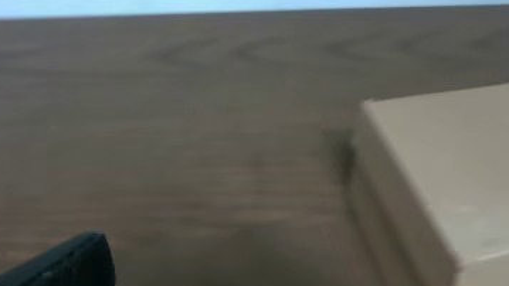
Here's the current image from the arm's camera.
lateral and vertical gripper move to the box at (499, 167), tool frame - Right: 106 mm, then down: 87 mm
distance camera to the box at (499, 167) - 276 mm
